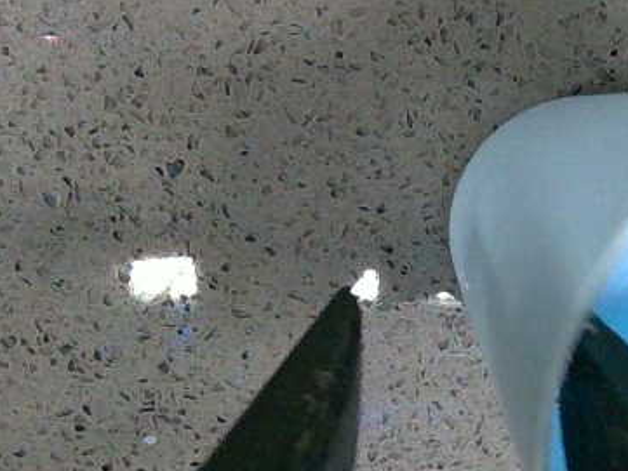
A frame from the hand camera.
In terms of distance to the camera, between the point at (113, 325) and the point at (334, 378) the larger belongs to the point at (113, 325).
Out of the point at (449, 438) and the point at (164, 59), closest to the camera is the point at (164, 59).
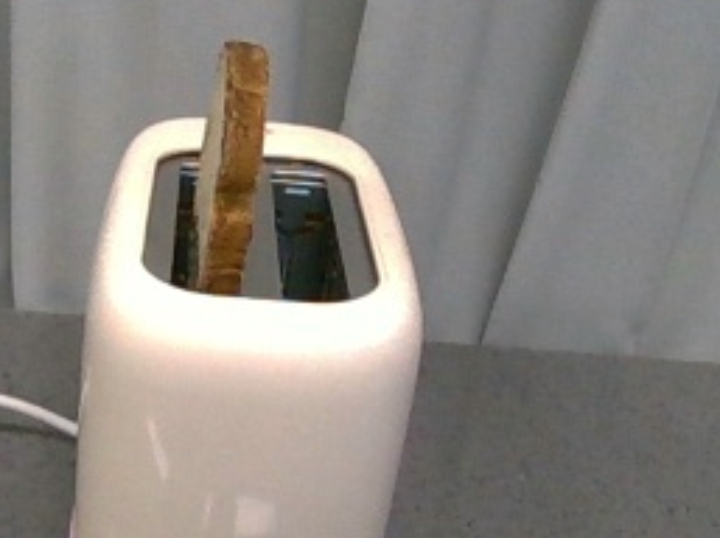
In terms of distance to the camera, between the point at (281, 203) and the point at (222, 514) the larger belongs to the point at (281, 203).
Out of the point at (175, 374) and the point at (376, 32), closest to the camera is the point at (175, 374).
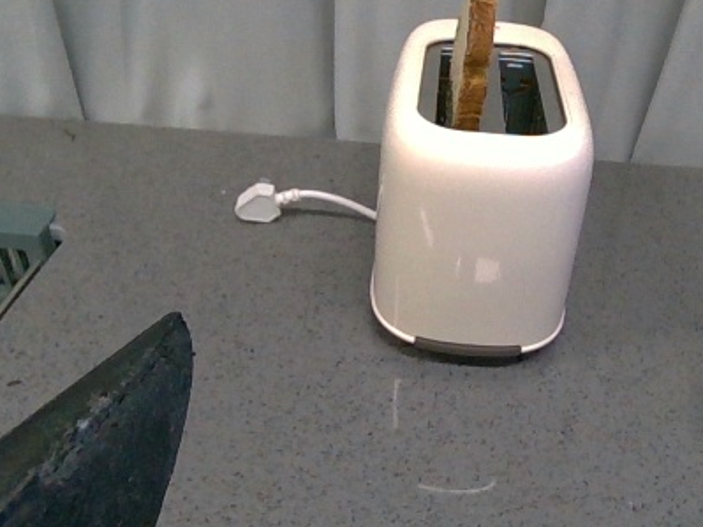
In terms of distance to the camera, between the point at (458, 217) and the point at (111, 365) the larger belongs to the point at (458, 217).
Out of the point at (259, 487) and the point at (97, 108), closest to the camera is the point at (259, 487).
